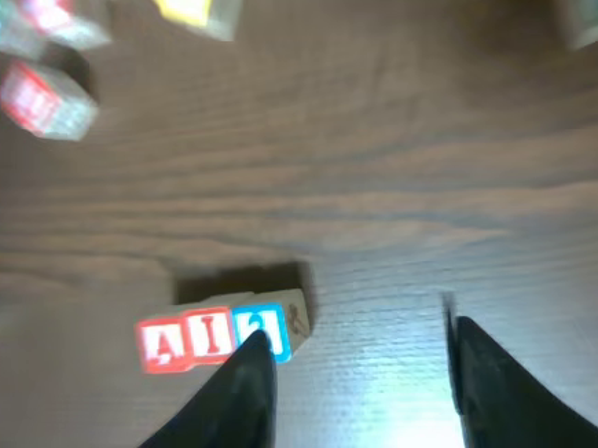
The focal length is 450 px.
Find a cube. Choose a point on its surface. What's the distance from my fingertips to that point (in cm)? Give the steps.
Where the fingertips would meet: at (348, 362), depth ≈ 9.5 cm
Cube: at (46, 103), depth ≈ 26.1 cm
Ahead = object depth − fingertip depth = 26.1 − 9.5 = 16.6 cm
Right of the fingertips ≈ -17.9 cm
Down from the fingertips ≈ -9.1 cm
Distance = √(ahead² + right² + down²) = √(16.6² + (-17.9)² + (-9.1)²) = 26.1 cm
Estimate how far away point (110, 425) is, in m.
0.297
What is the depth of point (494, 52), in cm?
22.1
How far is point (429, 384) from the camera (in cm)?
23.7
